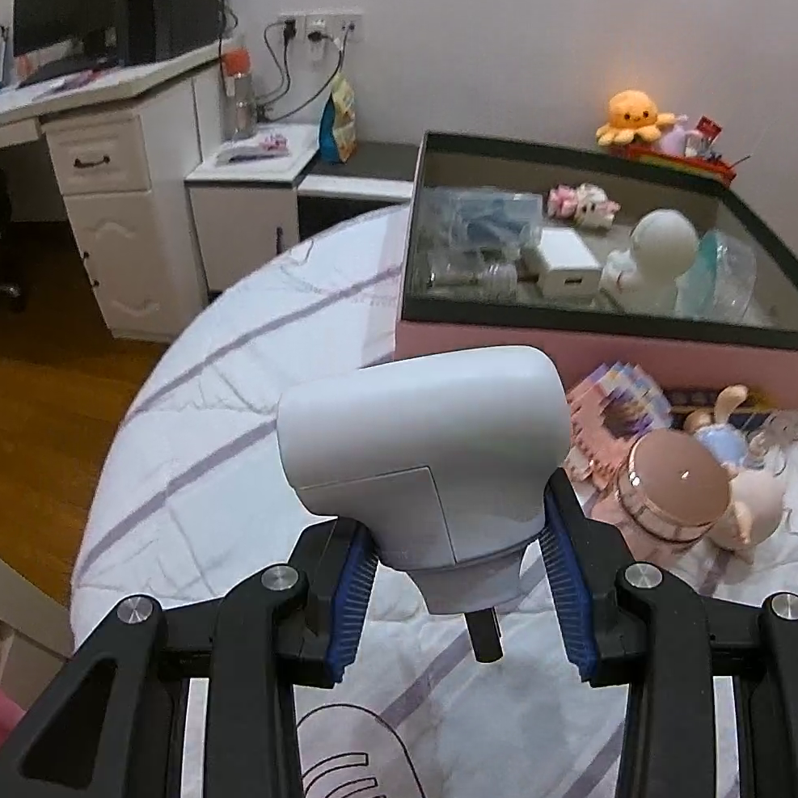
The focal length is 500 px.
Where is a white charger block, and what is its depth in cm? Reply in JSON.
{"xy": [568, 268], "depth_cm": 30.4}
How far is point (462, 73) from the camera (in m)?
1.227
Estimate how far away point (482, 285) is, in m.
0.289
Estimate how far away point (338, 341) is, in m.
0.269
